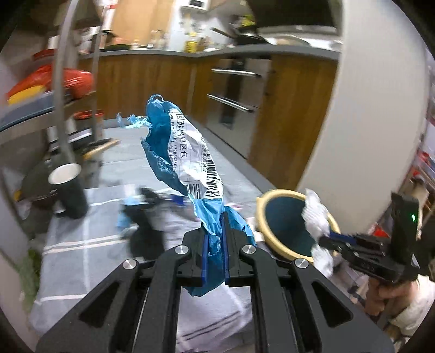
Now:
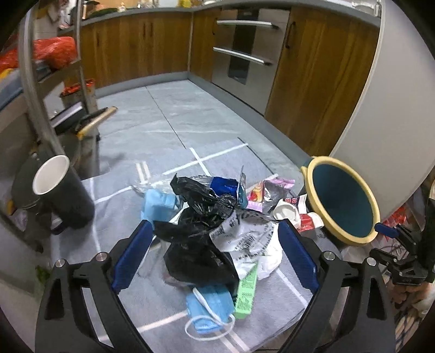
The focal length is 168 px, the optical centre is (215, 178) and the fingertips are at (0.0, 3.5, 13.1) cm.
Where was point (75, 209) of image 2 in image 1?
[76, 203]
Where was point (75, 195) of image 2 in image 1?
[78, 195]
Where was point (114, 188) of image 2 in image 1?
[108, 197]
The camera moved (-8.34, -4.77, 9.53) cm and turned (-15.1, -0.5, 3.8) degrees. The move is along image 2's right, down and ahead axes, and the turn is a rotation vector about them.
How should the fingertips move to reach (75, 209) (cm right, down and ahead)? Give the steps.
In image 1: (76, 203)
Lens distortion: too large to triangulate
Depth ≈ 19.8 cm
Right of the camera ≈ -22.9 cm
Down from the camera ≈ 5.1 cm
Offset = (right, down, depth) - fingertips = (-22.9, 5.1, 19.8) - (0.0, 3.5, 13.1) = (-22.9, 1.6, 6.7) cm
Between the fingers? no
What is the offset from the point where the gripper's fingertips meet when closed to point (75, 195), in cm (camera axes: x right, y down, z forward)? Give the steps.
In image 1: (78, 195)
Lens distortion: too large to triangulate
Depth ≈ 19.5 cm
Right of the camera ≈ -22.1 cm
Down from the camera ≈ 2.7 cm
Offset = (right, down, depth) - fingertips = (-22.1, 2.7, 19.5) - (0.0, 3.5, 13.1) = (-22.1, -0.8, 6.4) cm
Between the fingers? no
